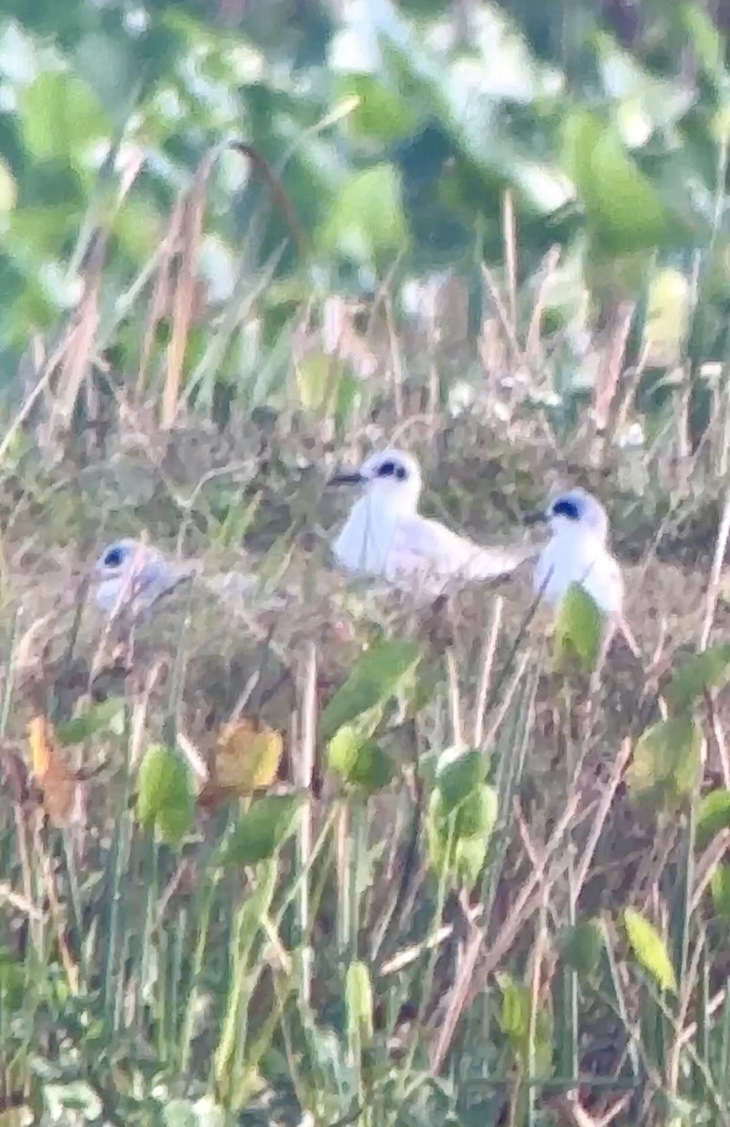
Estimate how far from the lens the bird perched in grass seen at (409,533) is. Approximately 3.61 m.
